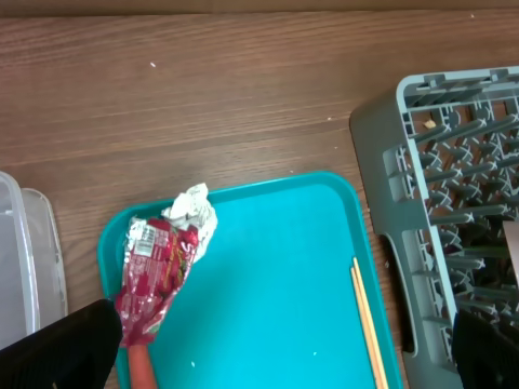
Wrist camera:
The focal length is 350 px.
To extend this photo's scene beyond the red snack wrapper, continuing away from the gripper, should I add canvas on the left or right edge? Left
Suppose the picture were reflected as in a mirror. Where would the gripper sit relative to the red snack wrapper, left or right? Left
